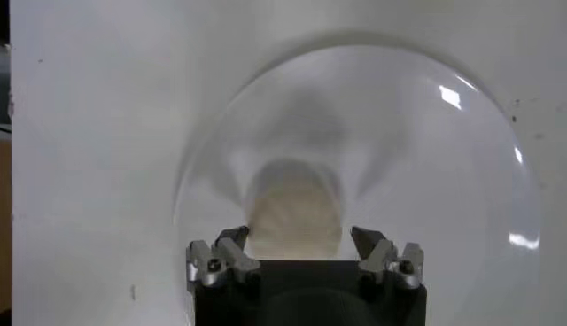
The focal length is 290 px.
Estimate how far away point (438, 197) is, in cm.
26.9
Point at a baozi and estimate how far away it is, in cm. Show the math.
Position in the image: (294, 208)
Edge pixels: (249, 219), (339, 219)
Size in pixels = 339 - 249 = 90 px
Real size: about 8.1 cm
Depth = focal length * real size / size in pixels = 290 * 8.1 / 90 = 26.1 cm
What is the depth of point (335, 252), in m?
0.274
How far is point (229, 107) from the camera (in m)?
0.238
